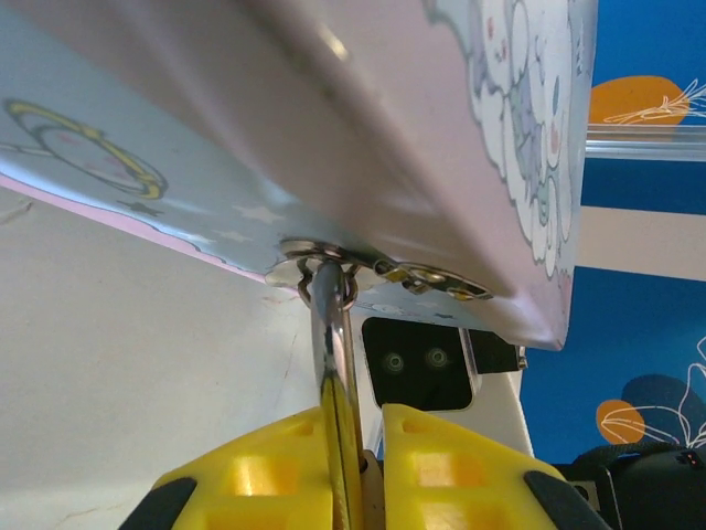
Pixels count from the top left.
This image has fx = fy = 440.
Camera-wise, the point at (297, 310) or the point at (316, 277), which is closer?
=> the point at (316, 277)
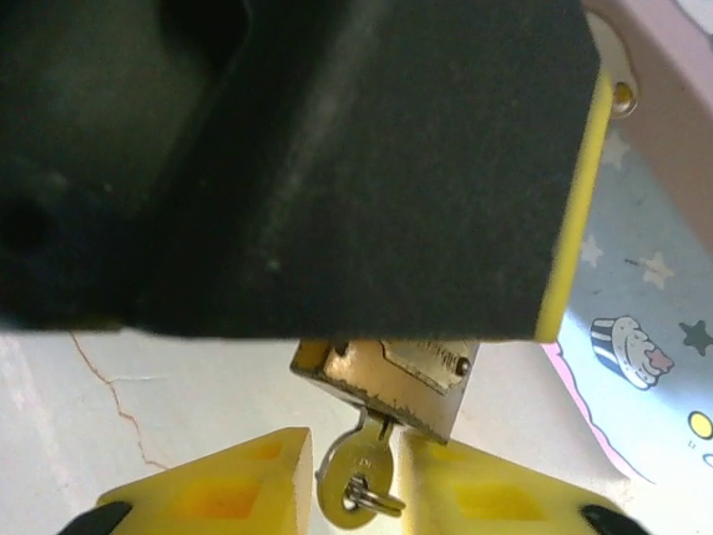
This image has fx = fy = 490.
Camera-wise, the point at (485, 425) or the point at (693, 342), which is closer?
=> the point at (693, 342)
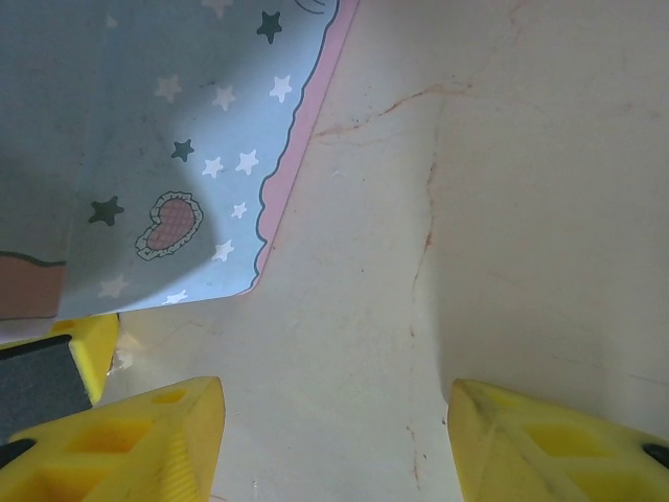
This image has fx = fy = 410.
Camera-wise, the point at (586, 55) or the point at (232, 481), which is closer?
=> the point at (586, 55)
